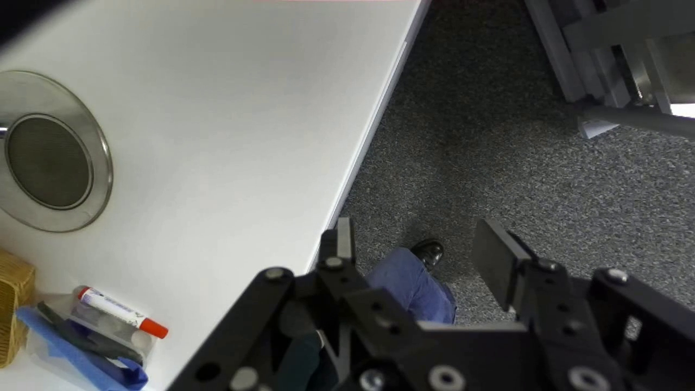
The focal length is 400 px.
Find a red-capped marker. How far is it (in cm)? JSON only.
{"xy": [90, 296], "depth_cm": 56.6}
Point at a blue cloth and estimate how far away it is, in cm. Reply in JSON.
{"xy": [124, 375], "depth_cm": 51.9}
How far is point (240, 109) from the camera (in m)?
0.465
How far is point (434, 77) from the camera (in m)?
1.326
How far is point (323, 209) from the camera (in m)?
0.485
